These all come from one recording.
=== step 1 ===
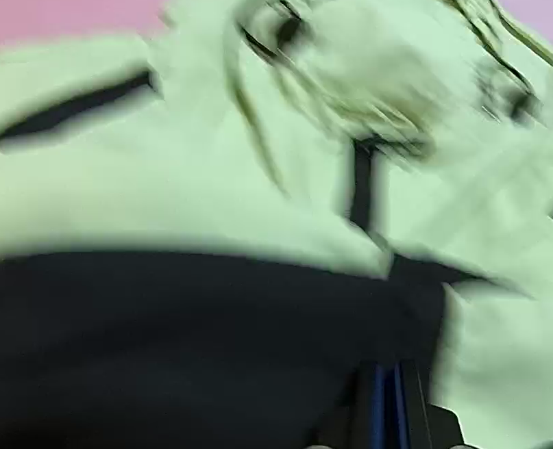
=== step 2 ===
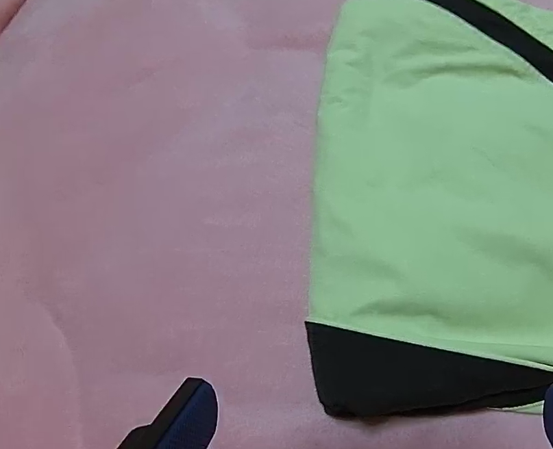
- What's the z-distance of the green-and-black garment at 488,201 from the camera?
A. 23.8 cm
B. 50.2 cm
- A
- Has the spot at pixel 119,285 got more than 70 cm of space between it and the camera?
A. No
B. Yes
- A
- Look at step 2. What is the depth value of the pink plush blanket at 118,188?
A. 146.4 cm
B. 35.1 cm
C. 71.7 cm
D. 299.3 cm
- B
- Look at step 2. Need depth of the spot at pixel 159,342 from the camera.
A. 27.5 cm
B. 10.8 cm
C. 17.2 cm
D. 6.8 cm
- A
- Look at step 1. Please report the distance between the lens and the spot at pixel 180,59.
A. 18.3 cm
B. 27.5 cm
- A
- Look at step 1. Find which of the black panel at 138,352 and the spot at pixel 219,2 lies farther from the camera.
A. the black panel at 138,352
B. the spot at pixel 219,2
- B
